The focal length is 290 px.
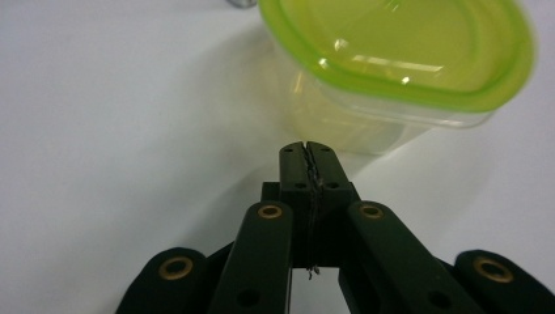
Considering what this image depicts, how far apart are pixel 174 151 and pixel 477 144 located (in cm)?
16.5

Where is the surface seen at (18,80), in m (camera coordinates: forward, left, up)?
(0.146, 0.134, 0.040)

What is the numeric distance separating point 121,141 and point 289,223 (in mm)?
108

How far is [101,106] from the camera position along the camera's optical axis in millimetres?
145

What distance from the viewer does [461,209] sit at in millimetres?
140

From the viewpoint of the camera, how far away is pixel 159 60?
0.533 ft

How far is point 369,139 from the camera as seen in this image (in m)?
0.14

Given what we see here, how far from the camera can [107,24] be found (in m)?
0.17

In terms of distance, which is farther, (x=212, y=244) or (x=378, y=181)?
(x=378, y=181)

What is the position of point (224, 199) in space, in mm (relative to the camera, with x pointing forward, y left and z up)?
(129, 24, -19)

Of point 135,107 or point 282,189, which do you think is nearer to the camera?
point 282,189

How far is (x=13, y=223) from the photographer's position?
115 mm

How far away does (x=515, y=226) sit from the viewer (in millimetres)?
139

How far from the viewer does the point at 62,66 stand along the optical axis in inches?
6.04

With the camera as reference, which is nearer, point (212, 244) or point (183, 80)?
point (212, 244)

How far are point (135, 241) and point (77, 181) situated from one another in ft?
0.13

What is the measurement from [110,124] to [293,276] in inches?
4.46
